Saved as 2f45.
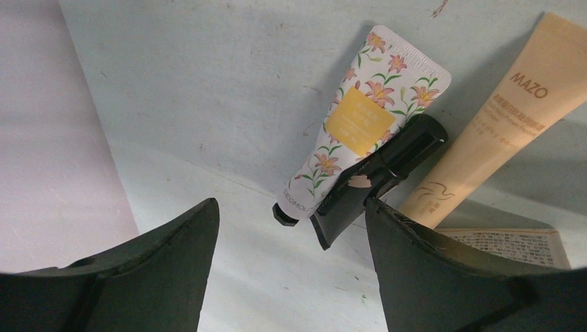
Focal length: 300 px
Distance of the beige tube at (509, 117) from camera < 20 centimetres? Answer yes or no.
Yes
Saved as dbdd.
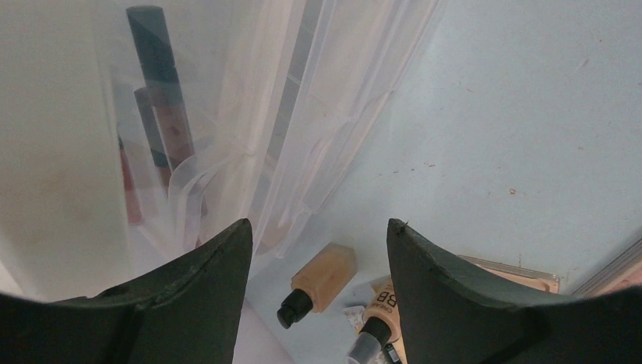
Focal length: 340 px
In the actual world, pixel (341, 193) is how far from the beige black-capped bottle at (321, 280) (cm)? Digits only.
8.4
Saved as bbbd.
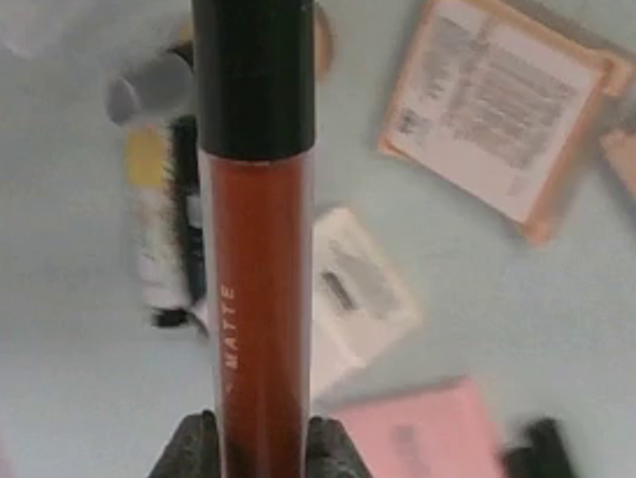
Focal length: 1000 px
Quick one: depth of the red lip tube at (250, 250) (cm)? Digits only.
11.9
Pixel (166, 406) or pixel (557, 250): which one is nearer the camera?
pixel (557, 250)
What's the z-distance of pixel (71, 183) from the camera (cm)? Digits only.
49.6
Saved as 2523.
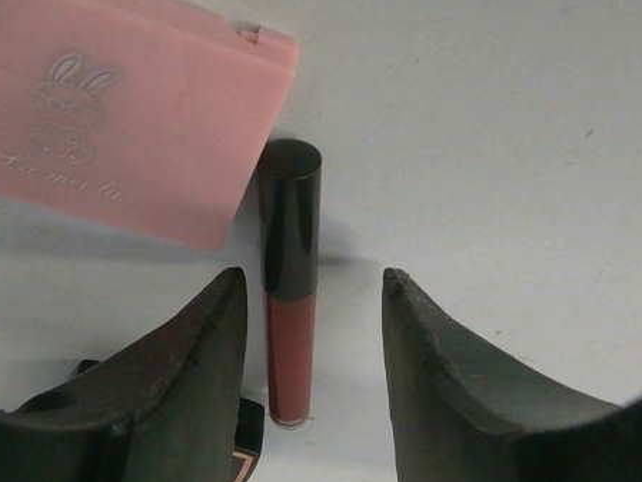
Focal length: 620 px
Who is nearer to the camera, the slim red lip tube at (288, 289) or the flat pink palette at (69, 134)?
flat pink palette
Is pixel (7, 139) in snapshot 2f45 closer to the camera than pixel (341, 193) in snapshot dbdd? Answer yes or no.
Yes
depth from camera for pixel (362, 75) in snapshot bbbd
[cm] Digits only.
37.5
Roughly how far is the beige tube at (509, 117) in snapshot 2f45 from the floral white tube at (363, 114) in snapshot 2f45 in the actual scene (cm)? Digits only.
5.3
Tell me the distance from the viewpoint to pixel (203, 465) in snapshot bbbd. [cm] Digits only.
11.6
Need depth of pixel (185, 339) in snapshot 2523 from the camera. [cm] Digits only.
9.8
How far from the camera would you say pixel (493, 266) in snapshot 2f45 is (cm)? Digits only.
6.3
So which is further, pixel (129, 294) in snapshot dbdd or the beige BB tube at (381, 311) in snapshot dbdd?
beige BB tube at (381, 311) in snapshot dbdd
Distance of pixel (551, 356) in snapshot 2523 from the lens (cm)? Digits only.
19.0
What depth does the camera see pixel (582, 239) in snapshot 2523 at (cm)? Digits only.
15.3
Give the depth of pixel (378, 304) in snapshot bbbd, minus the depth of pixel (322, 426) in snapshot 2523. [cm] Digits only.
16.1
